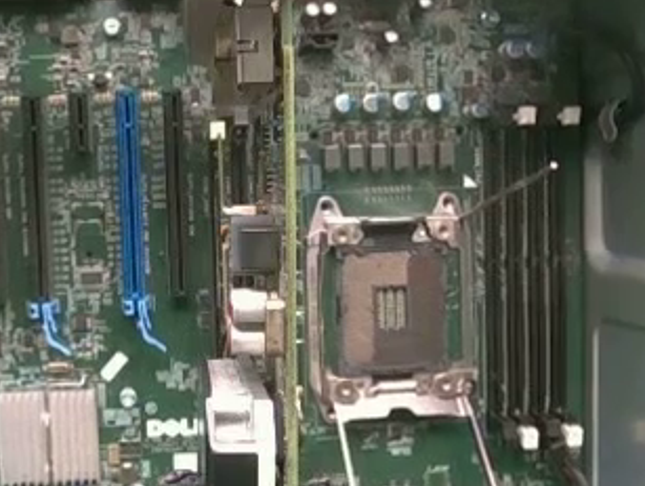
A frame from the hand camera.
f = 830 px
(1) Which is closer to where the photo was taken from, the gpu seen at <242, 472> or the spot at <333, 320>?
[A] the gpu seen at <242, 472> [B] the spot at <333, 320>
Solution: A
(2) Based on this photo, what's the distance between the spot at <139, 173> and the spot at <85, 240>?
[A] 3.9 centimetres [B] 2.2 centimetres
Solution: A
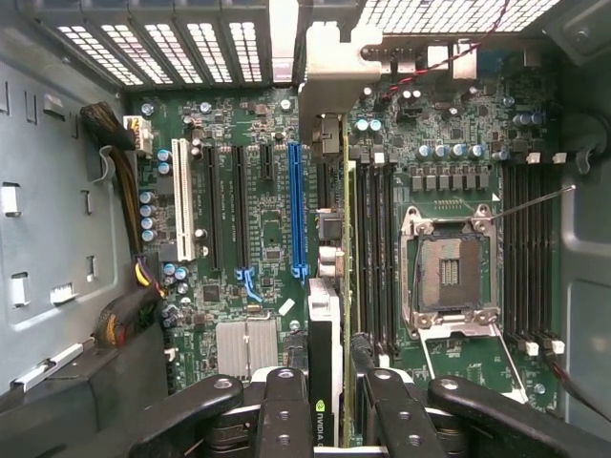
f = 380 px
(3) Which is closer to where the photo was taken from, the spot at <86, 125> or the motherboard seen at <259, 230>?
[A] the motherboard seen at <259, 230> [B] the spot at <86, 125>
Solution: B
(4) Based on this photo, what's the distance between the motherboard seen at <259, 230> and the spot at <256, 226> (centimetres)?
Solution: 0.4 centimetres
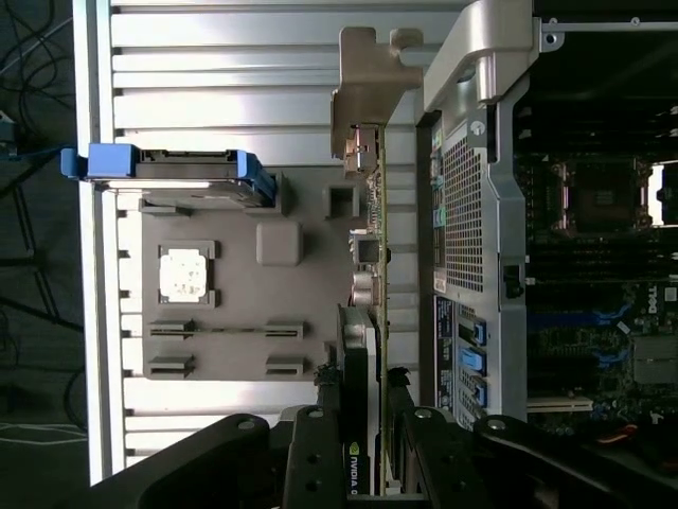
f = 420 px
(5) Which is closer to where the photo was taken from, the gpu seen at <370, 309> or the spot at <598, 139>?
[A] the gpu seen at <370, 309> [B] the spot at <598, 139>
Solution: A
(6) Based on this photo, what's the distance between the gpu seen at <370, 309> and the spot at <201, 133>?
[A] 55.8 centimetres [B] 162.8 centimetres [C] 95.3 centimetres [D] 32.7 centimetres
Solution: D
